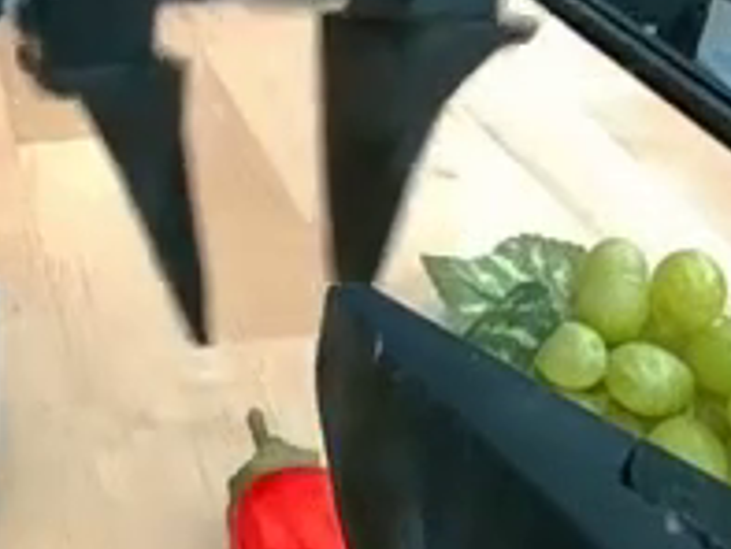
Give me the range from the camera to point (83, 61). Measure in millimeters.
~241 millimeters
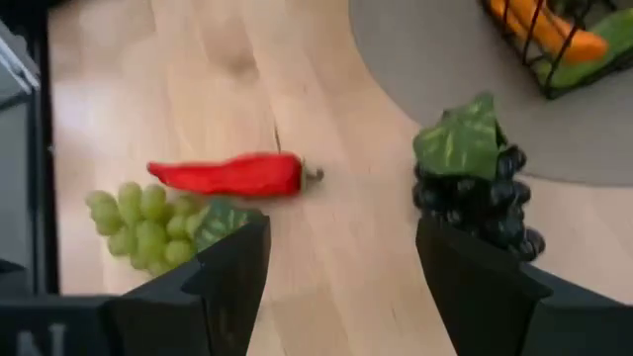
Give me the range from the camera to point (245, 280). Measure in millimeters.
~79 millimeters
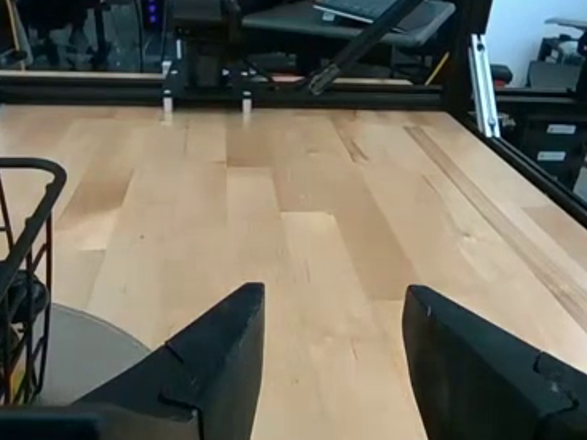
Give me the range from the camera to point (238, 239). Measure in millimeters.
~453 millimeters
